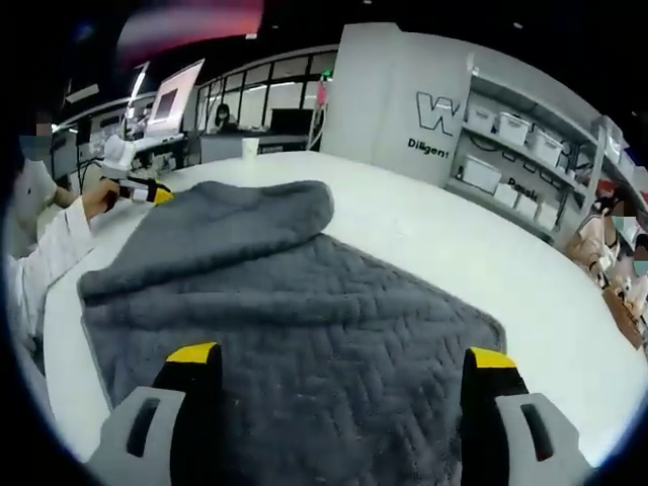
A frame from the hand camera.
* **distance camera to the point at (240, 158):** 0.76m
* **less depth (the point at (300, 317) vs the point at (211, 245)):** the point at (300, 317)
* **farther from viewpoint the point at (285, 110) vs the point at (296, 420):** the point at (285, 110)
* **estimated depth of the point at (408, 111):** 2.07m
